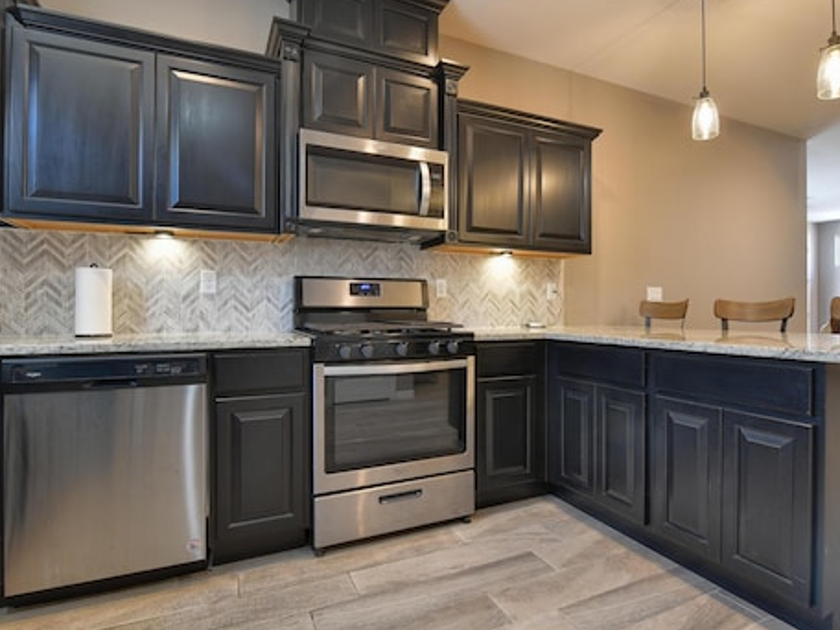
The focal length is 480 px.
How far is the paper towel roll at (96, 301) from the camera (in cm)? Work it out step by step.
Opposite edges: (93, 265), (93, 337)
Physical size: about 29.2 cm
Size in the image = 337 - 265 = 72 px
Distance = focal length * physical size / size in the image = 480 * 29.2 / 72 = 194.7 cm
